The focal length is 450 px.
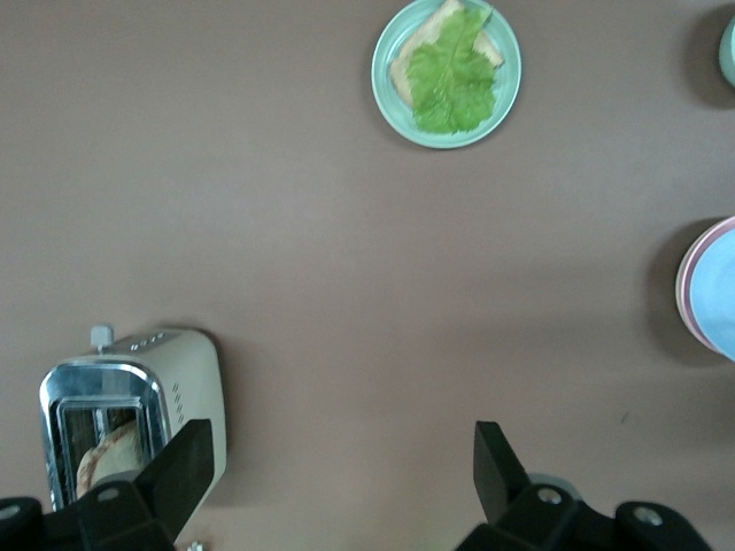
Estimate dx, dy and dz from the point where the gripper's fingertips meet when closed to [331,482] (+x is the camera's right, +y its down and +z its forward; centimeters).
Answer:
(-5.1, 24.8, 51.6)

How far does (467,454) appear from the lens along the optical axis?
663mm

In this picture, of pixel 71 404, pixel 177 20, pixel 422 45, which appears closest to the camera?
pixel 71 404

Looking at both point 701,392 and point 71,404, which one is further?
point 701,392

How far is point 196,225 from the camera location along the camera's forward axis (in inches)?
25.25

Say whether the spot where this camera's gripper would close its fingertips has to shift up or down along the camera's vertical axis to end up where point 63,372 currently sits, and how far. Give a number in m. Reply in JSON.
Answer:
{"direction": "down", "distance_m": 0.044}

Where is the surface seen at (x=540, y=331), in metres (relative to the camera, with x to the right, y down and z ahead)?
(0.242, 0.072, 0.634)

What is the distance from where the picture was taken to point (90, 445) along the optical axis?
0.53 metres

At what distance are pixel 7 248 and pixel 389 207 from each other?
0.57m

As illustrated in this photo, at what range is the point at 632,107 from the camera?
0.59 meters

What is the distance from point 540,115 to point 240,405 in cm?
59.8

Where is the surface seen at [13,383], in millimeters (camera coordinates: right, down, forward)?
(-556, 161, 685)

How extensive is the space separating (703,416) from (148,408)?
0.75 m

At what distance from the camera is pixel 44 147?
638 millimetres

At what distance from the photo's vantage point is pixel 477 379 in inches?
25.51

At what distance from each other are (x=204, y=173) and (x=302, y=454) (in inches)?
17.29

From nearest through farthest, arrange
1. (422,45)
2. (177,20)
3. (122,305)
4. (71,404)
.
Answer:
1. (71,404)
2. (422,45)
3. (177,20)
4. (122,305)

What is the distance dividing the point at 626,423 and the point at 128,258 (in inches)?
30.34

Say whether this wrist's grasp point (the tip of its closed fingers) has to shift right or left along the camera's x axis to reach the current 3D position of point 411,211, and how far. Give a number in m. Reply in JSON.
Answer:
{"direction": "right", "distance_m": 0.067}

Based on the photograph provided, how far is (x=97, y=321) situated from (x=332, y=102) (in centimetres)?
47.8

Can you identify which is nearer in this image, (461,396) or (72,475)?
(72,475)

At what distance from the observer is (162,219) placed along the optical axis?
2.109 feet

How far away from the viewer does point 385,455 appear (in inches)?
26.37

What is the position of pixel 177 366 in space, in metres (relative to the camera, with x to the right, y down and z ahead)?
(-0.241, 0.108, 0.552)

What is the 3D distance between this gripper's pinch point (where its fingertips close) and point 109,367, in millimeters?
444

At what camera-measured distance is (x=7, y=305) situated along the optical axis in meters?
0.67

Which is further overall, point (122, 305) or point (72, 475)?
point (122, 305)
